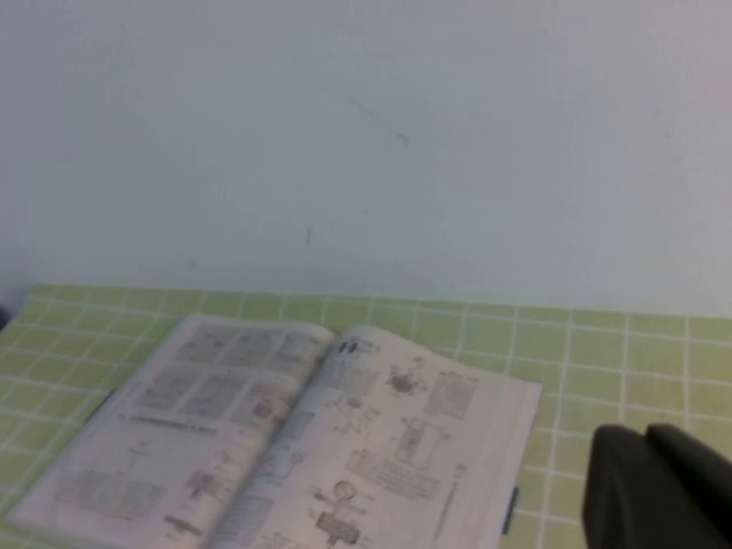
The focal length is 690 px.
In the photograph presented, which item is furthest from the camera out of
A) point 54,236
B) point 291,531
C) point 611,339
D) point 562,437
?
point 54,236

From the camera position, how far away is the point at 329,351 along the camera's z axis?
25.83 inches

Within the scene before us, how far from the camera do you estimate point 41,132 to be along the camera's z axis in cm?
68.1

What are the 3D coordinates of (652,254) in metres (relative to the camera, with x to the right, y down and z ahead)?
(0.253, -0.031, 0.613)

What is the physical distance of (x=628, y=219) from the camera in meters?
0.59

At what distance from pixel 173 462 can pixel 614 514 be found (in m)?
0.51

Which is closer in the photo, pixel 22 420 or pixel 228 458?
pixel 228 458

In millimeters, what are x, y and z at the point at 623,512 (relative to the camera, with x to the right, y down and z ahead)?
(36, 31, 96)

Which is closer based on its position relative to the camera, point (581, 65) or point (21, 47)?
point (581, 65)

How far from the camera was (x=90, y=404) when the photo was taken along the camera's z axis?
673mm

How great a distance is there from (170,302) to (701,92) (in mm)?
557

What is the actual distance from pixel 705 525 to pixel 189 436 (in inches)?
21.42

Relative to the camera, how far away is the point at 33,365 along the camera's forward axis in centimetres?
73.0

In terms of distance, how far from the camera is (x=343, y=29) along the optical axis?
0.54 m

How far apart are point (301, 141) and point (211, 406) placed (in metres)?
0.25

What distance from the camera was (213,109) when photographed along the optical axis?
24.40 inches

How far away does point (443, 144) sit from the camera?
59.1 centimetres

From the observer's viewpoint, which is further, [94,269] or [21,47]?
[94,269]

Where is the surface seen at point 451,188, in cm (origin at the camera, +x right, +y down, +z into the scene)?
(7.8, -9.1, 61.7)

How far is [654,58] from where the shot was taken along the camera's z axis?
0.50 meters

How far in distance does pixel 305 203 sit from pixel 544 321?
0.26 m

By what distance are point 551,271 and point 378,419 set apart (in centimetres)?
22.1

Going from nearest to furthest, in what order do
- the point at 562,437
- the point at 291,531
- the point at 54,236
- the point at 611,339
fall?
the point at 291,531 → the point at 562,437 → the point at 611,339 → the point at 54,236
